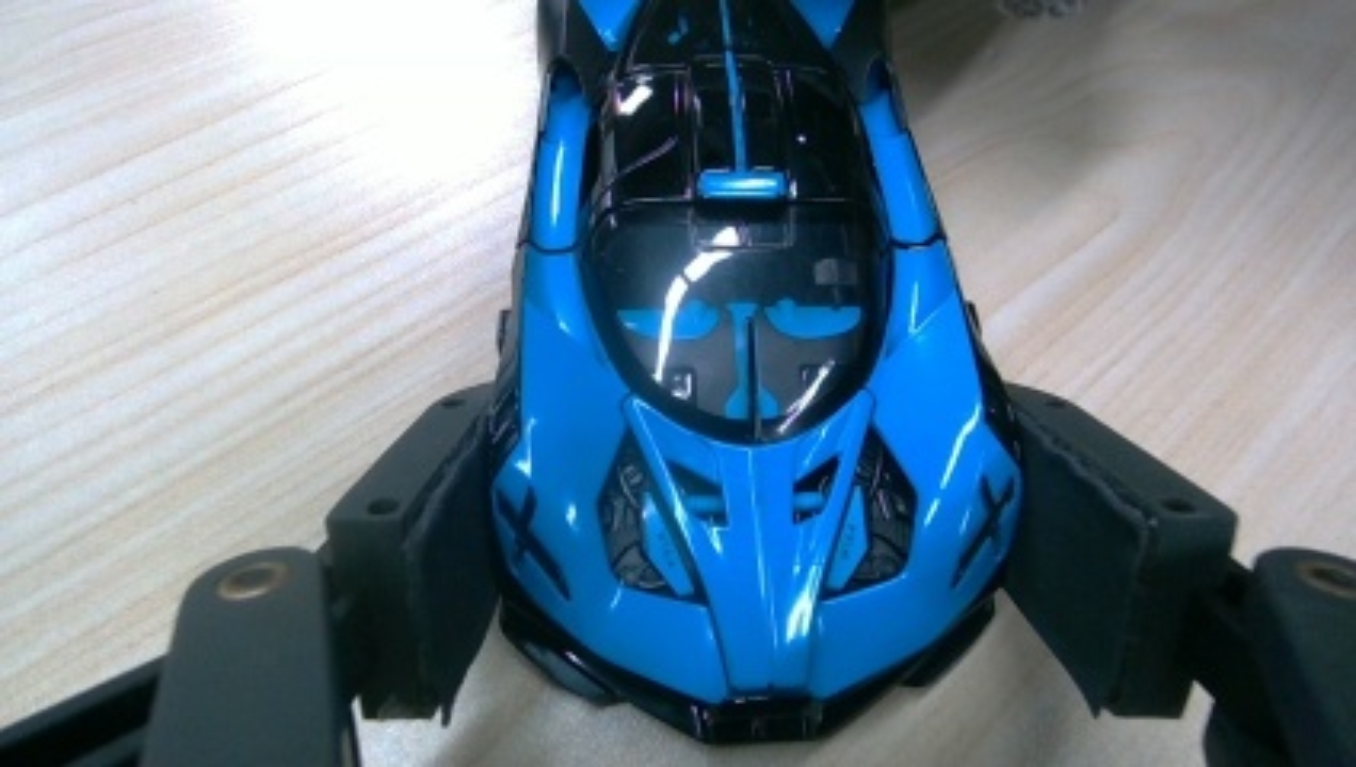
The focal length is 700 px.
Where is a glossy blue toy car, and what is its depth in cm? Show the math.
Position in the image: (756, 433)
Endpoints: (500, 370), (993, 370)
Span in the image = 993 − 500 = 493 px
True span ≈ 5.8 cm
Distance from the camera = focal length × true span / span in the image = 700 × 5.8 / 493 = 8.2 cm
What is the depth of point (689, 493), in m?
0.074
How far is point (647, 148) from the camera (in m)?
0.086
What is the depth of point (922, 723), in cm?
9.3
